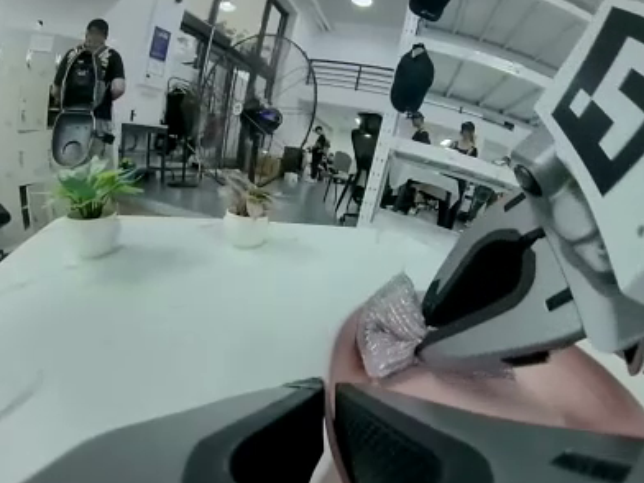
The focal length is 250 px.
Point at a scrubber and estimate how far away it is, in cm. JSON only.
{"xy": [390, 329], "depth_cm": 15.7}
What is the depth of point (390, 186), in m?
1.950
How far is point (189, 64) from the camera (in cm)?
280.4
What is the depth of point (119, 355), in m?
0.122
